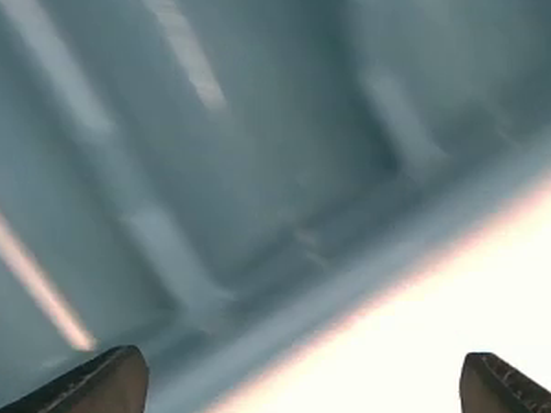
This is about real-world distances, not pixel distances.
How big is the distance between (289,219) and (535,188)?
116 mm

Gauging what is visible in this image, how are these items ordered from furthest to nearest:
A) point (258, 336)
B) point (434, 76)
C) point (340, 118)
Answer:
point (434, 76), point (340, 118), point (258, 336)

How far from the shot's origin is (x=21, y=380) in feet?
1.035

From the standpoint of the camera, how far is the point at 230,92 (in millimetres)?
343

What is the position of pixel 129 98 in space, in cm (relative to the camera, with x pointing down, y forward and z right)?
(-4.7, 33.3, -6.5)

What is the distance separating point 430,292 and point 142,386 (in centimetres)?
24.9

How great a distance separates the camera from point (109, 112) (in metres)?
0.330

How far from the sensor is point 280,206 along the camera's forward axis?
349mm

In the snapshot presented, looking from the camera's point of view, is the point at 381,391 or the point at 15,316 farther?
the point at 381,391

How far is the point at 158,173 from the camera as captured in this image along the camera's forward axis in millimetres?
335

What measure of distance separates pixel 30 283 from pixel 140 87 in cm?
10.0

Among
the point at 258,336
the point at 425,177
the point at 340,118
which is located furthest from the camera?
the point at 340,118

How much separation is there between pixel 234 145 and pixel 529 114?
13.7cm

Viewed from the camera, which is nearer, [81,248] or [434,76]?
[81,248]

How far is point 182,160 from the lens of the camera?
0.339 metres

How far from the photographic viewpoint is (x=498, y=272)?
391mm

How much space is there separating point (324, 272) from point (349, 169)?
83 mm

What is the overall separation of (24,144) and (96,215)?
4.2 cm

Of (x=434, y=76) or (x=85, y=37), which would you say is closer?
(x=85, y=37)

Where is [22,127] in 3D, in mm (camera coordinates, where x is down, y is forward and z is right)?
(-32, 312, -105)

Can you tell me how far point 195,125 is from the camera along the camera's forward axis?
34.0cm

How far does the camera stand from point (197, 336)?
274mm

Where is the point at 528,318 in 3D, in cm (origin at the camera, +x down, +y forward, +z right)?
(6.3, 39.4, 14.3)
